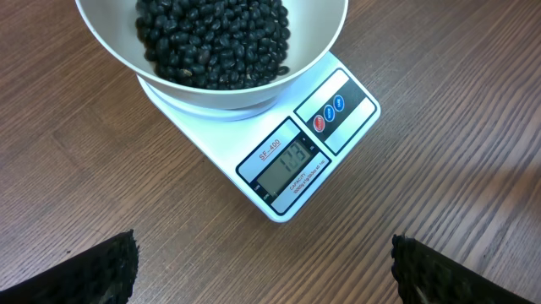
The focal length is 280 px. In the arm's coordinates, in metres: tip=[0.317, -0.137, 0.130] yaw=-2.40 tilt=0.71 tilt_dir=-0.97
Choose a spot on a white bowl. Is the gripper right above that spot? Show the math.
White bowl: at (316, 16)
Going straight down, the gripper lands at: (249, 232)
Error right in the image ≈ 0.044 m
Error up in the image ≈ 0.165 m
Image right, in the arm's axes = (cos(yaw), sin(yaw)) = (cos(-2.40), sin(-2.40)) = (-0.737, -0.675)
Image up, in the arm's axes = (-sin(yaw), cos(yaw)) = (0.675, -0.737)
Move = error right · image right + error up · image up = 0.044 · (-0.737, -0.675) + 0.165 · (0.675, -0.737) = (0.079, -0.151) m
Target = tip + move = (0.317, -0.137) + (0.079, -0.151) = (0.396, -0.288) m
Distance to move = √(0.079² + (-0.151)²) = 0.170 m
Lined up (within 0.02 m)? 0.170 ≥ 0.02, so no
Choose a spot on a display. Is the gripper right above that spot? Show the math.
Display: at (284, 168)
Going straight down, the gripper lands at: (249, 232)
Error right in the image ≈ 0.027 m
Error up in the image ≈ 0.053 m
Image right, in the arm's axes = (cos(yaw), sin(yaw)) = (cos(-2.40), sin(-2.40)) = (-0.737, -0.675)
Image up, in the arm's axes = (-sin(yaw), cos(yaw)) = (0.675, -0.737)
Move = error right · image right + error up · image up = 0.027 · (-0.737, -0.675) + 0.053 · (0.675, -0.737) = (0.016, -0.057) m
Target = tip + move = (0.317, -0.137) + (0.016, -0.057) = (0.333, -0.194) m
Distance to move = √(0.016² + (-0.057)²) = 0.059 m
Lined up (within 0.02 m)? 0.059 ≥ 0.02, so no
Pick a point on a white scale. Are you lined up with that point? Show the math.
White scale: at (276, 143)
Going straight down, the gripper lands at: (249, 232)
Error right in the image ≈ 0.020 m
Error up in the image ≈ 0.074 m
Image right, in the arm's axes = (cos(yaw), sin(yaw)) = (cos(-2.40), sin(-2.40)) = (-0.737, -0.675)
Image up, in the arm's axes = (-sin(yaw), cos(yaw)) = (0.675, -0.737)
Move = error right · image right + error up · image up = 0.020 · (-0.737, -0.675) + 0.074 · (0.675, -0.737) = (0.035, -0.068) m
Target = tip + move = (0.317, -0.137) + (0.035, -0.068) = (0.352, -0.205) m
Distance to move = √(0.035² + (-0.068)²) = 0.076 m
Lined up (within 0.02 m)? 0.076 ≥ 0.02, so no
